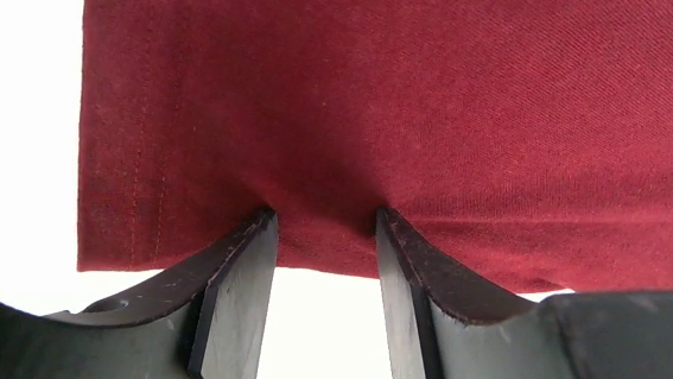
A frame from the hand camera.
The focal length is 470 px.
Prompt: Tell me the gap between the fingertips and the maroon cloth @ <477, 51>.
Response: about 2.7 inches

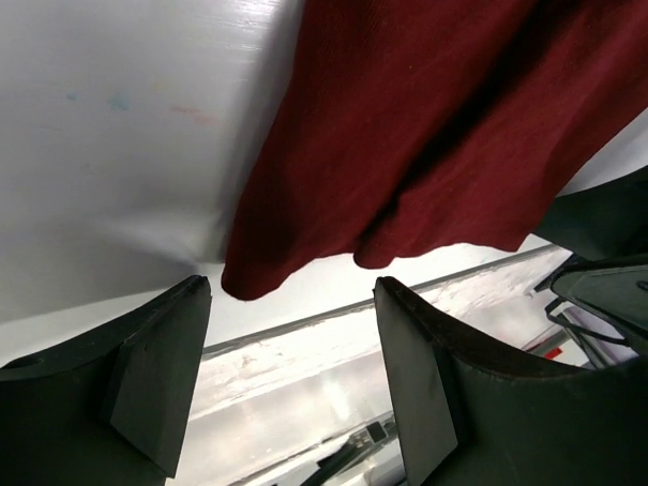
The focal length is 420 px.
Prompt: Tell me the gap between the fingertips and the maroon cloth @ <449, 97>.
Response: about 3.2 inches

